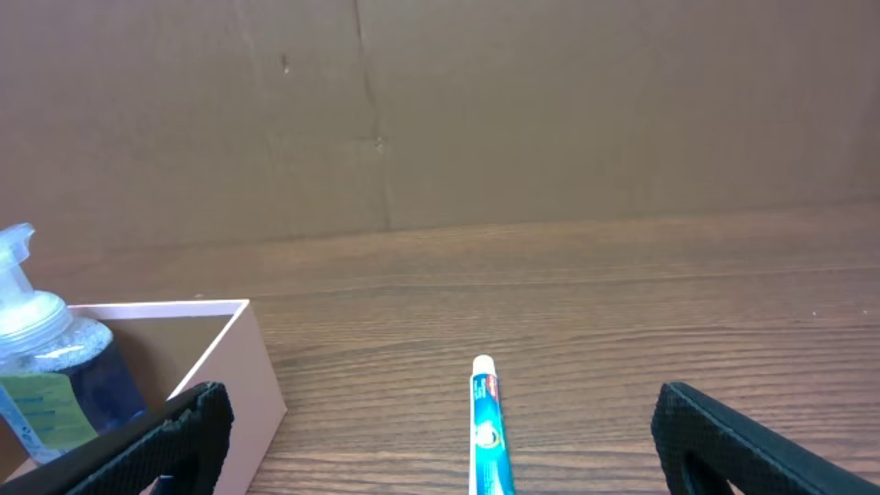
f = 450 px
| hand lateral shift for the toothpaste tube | right by 3.2 cm |
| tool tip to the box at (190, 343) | 29.5 cm |
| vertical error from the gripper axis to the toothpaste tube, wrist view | down by 16.3 cm |
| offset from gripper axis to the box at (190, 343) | left by 18.2 cm, then down by 12.9 cm |
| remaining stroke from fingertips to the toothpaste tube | 12.2 cm |
